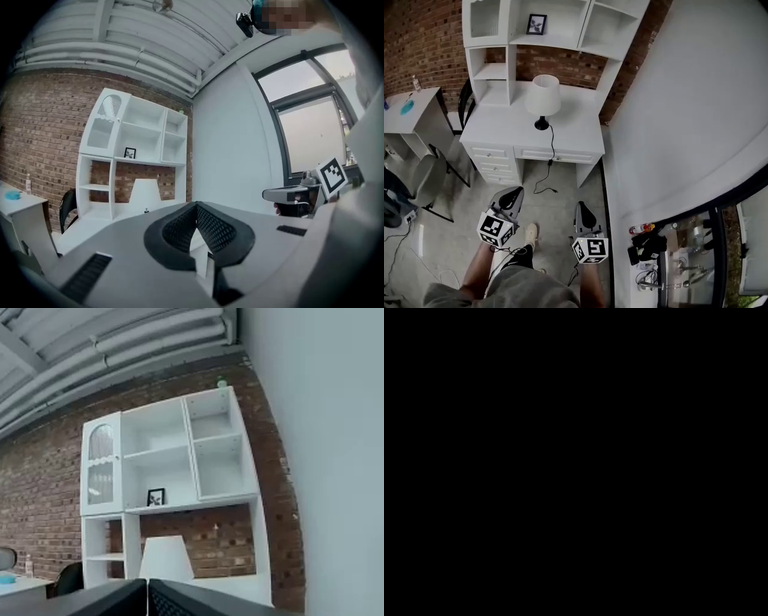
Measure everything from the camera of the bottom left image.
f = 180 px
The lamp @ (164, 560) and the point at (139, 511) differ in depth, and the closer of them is the lamp @ (164, 560).
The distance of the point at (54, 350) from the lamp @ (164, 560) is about 2149 mm.
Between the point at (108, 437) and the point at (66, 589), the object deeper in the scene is the point at (108, 437).
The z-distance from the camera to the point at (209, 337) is 1442 mm.
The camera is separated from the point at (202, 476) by 1175 mm.
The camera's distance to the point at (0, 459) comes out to 1645 mm.
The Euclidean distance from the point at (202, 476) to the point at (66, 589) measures 1033 mm.
